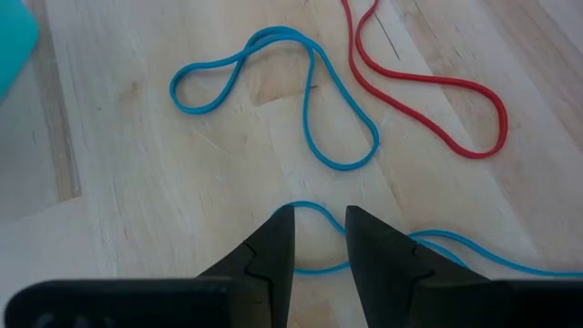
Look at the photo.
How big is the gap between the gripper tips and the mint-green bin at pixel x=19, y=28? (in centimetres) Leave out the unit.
17.3

